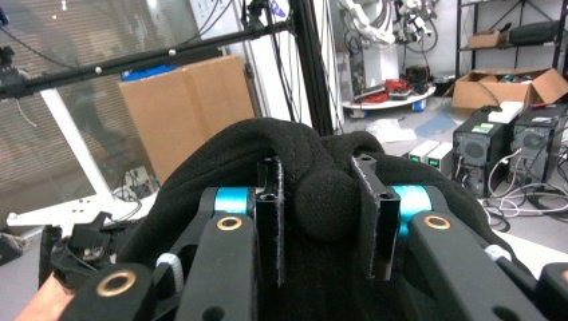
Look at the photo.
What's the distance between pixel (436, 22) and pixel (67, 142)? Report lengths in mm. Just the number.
3388
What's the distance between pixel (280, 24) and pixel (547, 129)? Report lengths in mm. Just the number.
1285
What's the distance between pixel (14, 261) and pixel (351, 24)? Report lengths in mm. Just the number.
3089
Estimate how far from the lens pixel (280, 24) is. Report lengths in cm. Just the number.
123.5
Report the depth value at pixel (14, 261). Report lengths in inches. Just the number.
74.3
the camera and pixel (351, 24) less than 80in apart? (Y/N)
N
